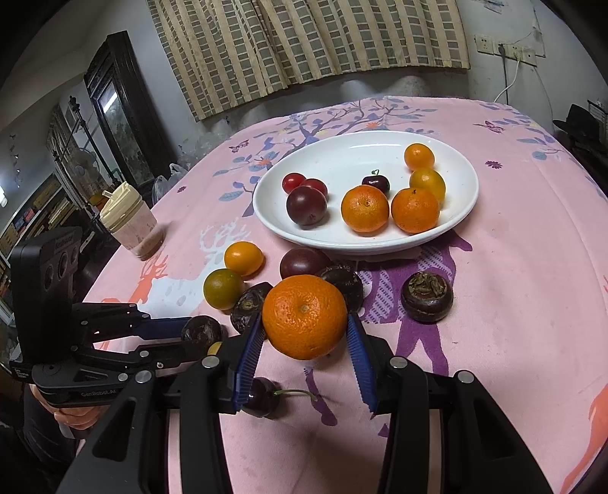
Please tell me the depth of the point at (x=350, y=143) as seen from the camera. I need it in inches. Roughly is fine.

13in

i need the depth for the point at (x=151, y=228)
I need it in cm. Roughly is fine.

32cm

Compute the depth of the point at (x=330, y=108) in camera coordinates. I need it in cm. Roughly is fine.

57cm

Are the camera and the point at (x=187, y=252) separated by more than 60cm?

No

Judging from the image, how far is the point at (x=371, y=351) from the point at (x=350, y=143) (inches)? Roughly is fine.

13in

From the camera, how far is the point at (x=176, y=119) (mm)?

1181mm

